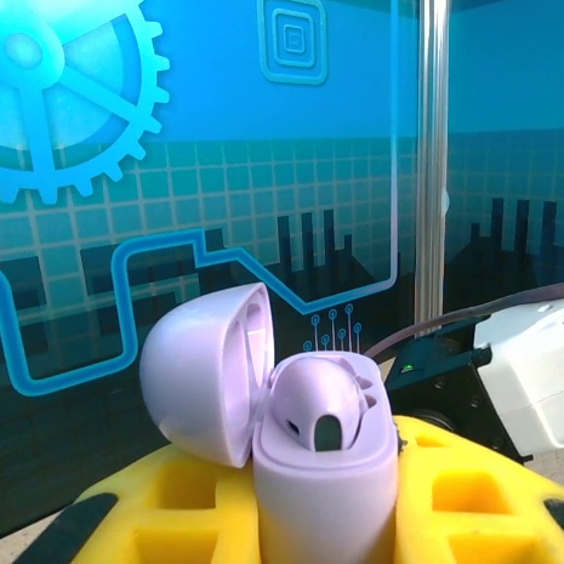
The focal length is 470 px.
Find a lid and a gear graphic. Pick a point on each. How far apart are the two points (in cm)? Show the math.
Lid: pixel (208, 352), depth ≈ 5.9 cm
Gear graphic: pixel (38, 67), depth ≈ 46.0 cm
Difference across the image ≈ 34.0 cm
Depth difference = 46.0 − 5.9 = 40.1 cm
Total distance = √(difference across the image² + depth difference²) = √(34.0² + 40.1²) = 52.6 cm
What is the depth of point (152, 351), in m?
0.063
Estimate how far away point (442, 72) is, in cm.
79.3
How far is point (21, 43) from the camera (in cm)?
44.9
